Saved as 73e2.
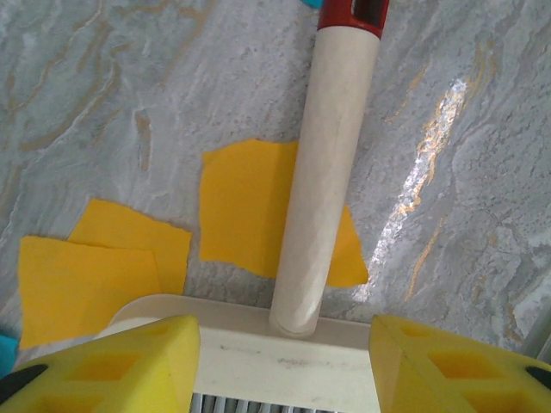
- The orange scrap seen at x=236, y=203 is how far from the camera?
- 14.2 cm.
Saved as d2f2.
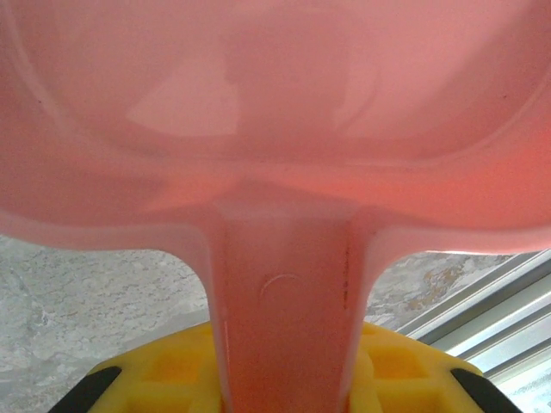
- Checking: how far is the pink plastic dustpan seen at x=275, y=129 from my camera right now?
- 8.2 cm.
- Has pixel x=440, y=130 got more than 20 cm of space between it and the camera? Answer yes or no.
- No.
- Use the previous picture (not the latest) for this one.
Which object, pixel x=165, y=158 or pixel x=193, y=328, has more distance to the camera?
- Pixel x=165, y=158.
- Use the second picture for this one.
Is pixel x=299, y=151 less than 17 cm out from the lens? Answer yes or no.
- Yes.
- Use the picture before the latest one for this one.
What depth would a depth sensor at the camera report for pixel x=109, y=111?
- 13.4 cm.
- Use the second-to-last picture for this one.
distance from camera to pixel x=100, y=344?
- 7.4 cm.
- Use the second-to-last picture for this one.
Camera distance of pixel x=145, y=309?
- 13.8 cm.
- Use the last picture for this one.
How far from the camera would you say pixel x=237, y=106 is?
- 8.1 cm.
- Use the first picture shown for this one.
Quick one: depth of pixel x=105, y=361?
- 7.0 cm.
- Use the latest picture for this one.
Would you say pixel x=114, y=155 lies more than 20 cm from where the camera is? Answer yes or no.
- No.
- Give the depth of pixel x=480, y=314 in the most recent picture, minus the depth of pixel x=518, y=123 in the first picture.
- 7.4 cm.
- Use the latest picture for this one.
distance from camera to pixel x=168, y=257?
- 17.9 cm.
